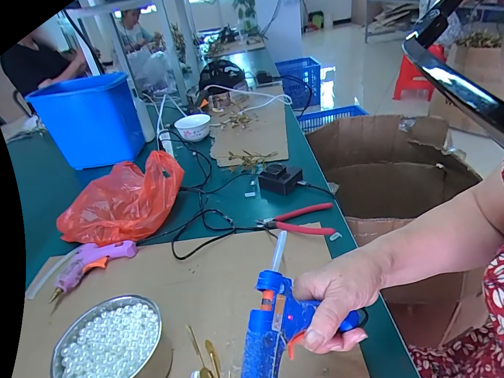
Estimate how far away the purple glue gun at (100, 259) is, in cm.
53.4
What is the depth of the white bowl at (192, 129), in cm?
100.2
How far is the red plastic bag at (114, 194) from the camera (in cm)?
64.4
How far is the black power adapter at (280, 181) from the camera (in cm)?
67.3
